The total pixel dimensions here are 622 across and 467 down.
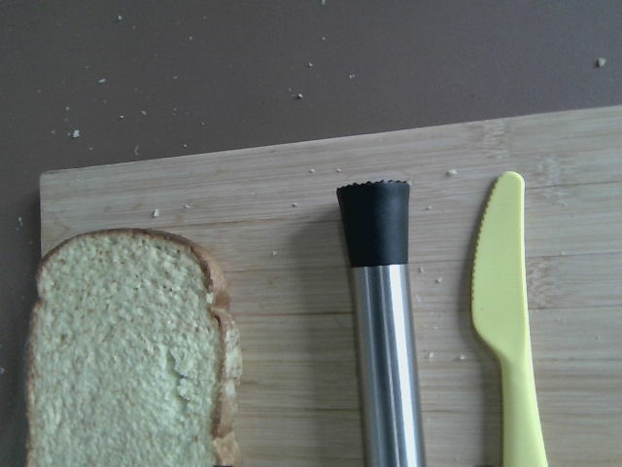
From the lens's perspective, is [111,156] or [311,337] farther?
[111,156]

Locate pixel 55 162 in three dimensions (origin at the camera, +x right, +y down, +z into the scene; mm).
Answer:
(-158, -43, 277)

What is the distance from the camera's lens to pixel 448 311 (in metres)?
0.20

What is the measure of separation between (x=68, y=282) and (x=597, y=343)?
9.79 inches

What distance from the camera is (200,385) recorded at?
0.21 metres

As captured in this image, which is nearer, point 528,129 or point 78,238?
point 528,129

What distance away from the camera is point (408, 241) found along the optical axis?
0.686 feet

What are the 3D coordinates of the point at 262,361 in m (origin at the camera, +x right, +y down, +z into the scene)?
(-0.024, 0.064, 0.222)

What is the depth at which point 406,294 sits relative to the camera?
19.0 centimetres

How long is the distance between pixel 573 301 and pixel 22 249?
305 millimetres

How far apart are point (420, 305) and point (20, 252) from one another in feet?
0.80

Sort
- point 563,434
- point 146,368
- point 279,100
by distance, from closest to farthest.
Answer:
point 563,434 < point 146,368 < point 279,100

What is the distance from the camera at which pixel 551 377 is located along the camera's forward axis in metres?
0.19

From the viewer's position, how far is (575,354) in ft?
0.62

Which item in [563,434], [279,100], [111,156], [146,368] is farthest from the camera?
[111,156]

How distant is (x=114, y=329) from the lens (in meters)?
0.22

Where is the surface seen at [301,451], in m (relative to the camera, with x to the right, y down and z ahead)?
(-0.005, 0.105, 0.214)

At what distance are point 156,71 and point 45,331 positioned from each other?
157 mm

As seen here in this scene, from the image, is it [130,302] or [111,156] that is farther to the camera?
[111,156]

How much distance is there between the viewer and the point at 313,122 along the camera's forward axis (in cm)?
24.1

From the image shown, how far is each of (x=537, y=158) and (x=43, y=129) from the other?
28.2 centimetres

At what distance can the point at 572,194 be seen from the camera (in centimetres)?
19.5

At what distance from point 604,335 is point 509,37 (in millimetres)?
145
